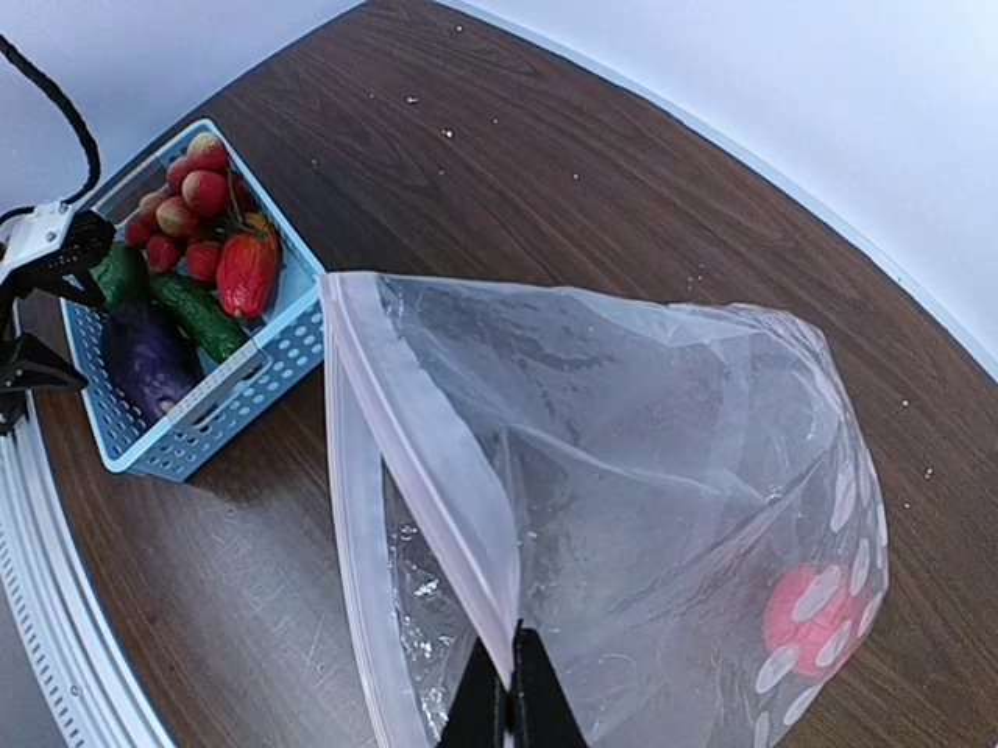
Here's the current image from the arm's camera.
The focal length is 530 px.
[request] If the cucumber at (198, 312) were pushed sideways toward the image's nearest edge, would it go right or left?
[reply] left
[request] Hit the dark eggplant at (150, 359) sideways toward the farthest side edge of the frame. Which way is that, left or right?
[reply] right
